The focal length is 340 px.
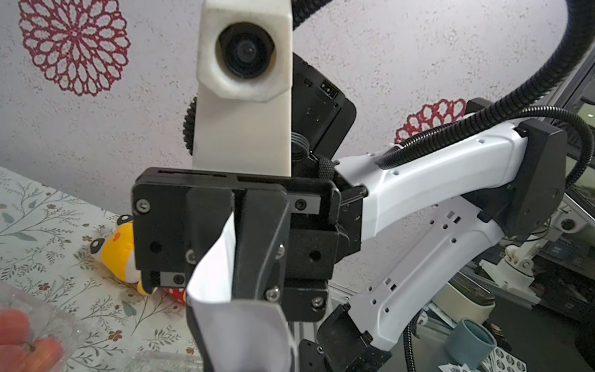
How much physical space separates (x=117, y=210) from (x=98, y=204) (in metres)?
0.042

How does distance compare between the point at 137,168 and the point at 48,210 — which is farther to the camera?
the point at 137,168

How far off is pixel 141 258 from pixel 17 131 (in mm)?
732

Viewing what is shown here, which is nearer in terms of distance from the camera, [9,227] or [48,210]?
[9,227]

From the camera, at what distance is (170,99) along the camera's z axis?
64.0cm

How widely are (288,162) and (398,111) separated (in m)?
0.538

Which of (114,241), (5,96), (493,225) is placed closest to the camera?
(493,225)

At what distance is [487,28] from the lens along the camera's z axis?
0.602 m

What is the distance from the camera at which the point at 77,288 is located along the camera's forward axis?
470 mm

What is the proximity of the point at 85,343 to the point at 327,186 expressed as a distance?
41.8 centimetres

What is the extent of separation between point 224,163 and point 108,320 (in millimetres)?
418

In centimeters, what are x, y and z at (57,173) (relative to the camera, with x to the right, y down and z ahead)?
(-51.1, -2.4, 68.9)

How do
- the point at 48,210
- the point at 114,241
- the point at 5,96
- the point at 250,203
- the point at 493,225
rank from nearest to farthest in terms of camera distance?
the point at 250,203
the point at 493,225
the point at 114,241
the point at 48,210
the point at 5,96

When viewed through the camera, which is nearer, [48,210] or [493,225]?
[493,225]

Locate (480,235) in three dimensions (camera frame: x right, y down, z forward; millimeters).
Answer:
(196, 51, 375)

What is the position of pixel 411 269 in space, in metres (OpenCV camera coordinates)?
(0.132, 0.094, 0.403)

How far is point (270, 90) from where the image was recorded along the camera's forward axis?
0.132 metres

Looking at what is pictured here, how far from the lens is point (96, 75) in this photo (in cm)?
62.8

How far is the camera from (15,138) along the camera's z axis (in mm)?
665

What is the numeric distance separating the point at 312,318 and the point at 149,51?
1.995 ft

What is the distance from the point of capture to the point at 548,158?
33.0 centimetres

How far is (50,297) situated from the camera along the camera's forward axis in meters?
0.439

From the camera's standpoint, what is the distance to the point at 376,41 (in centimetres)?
60.4
